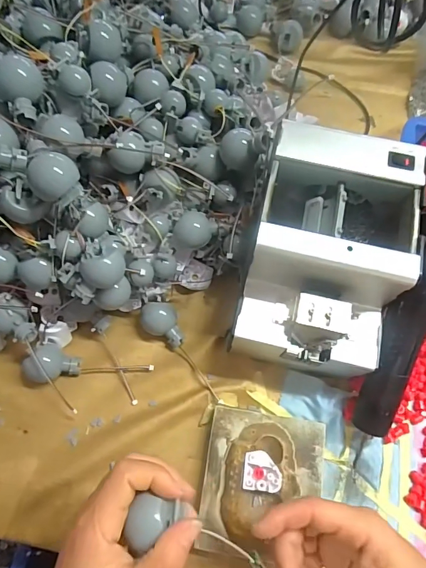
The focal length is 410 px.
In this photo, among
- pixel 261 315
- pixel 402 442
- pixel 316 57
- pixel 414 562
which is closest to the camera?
pixel 414 562

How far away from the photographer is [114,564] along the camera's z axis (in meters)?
0.23

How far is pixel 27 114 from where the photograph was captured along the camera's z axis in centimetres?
32.2

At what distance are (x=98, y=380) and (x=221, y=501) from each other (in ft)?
0.53

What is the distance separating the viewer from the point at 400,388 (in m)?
0.35

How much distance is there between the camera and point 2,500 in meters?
0.37

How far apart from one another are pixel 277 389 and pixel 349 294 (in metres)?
0.12

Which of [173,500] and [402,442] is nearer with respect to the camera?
[173,500]

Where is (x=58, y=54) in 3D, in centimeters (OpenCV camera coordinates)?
(-12.9, -19.2, 34.1)

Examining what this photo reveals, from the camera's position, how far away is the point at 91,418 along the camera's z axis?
0.39 m

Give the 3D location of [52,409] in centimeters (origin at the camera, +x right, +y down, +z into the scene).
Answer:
(-15.5, 12.1, 39.4)

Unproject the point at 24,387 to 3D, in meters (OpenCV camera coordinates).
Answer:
(-0.186, 0.102, 0.403)

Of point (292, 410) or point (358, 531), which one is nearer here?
point (358, 531)

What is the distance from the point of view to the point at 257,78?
0.50 metres

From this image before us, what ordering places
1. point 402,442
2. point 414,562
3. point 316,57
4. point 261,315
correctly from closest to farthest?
1. point 414,562
2. point 261,315
3. point 402,442
4. point 316,57

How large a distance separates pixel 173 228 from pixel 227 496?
9.59 inches

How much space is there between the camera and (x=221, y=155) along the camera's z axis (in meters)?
0.38

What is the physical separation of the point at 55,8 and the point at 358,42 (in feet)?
1.39

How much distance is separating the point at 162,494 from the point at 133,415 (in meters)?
0.16

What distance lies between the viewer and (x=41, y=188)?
0.999 feet

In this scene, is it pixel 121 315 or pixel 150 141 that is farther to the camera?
pixel 121 315

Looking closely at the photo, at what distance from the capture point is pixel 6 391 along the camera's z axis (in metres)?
0.40

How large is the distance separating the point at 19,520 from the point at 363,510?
0.30m
